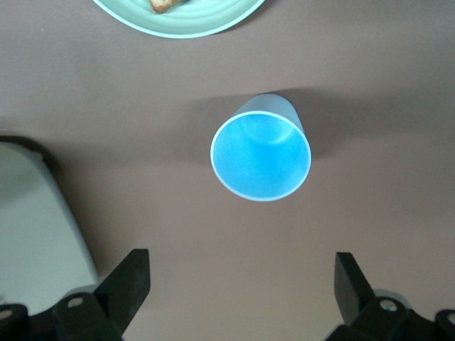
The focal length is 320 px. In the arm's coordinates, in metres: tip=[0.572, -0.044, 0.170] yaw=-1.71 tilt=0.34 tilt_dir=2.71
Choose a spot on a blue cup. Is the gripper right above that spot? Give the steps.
Blue cup: at (261, 149)
Going straight down, the gripper lands at: (269, 141)
Error right in the image ≈ -0.007 m
Error up in the image ≈ -0.005 m
Image right, in the arm's axes = (cos(yaw), sin(yaw)) = (cos(-1.71), sin(-1.71)) = (-0.139, -0.990)
Image up, in the arm's axes = (-sin(yaw), cos(yaw)) = (0.990, -0.139)
Move = error right · image right + error up · image up = -0.007 · (-0.139, -0.990) + (-0.005) · (0.990, -0.139) = (-0.004, 0.008) m
Target = tip + move = (0.572, -0.044) + (-0.004, 0.008) = (0.568, -0.036) m
Length of the move = √((-0.004)² + 0.008²) = 0.009 m
Lined up (within 0.02 m)? 0.009 < 0.02, so yes
